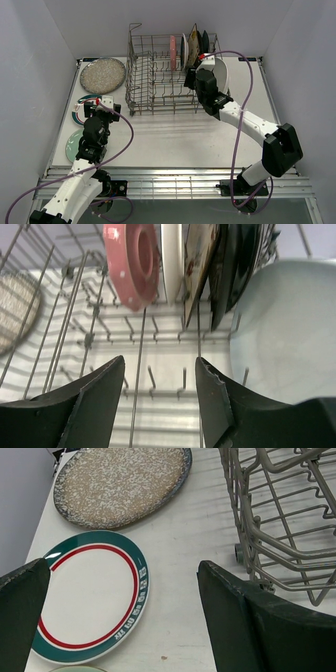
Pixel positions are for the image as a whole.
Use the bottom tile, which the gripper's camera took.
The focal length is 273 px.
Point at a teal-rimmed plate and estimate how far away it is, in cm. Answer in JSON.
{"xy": [92, 595], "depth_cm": 38.9}
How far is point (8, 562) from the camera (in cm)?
48.8
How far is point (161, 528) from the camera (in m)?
0.427
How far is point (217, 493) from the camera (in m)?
0.434
